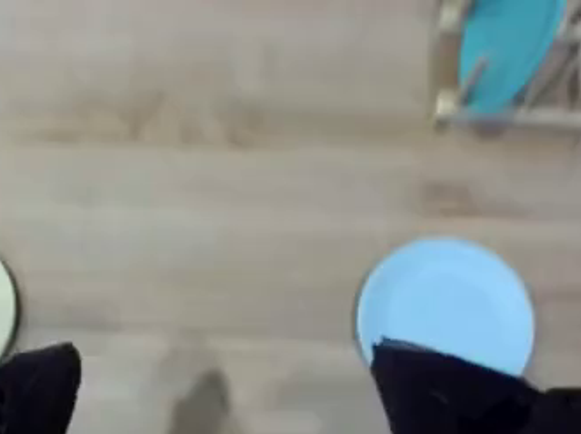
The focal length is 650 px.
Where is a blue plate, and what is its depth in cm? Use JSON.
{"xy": [444, 297], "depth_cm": 42.9}
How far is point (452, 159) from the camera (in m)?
0.451
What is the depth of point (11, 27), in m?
0.477
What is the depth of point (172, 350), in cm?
43.2
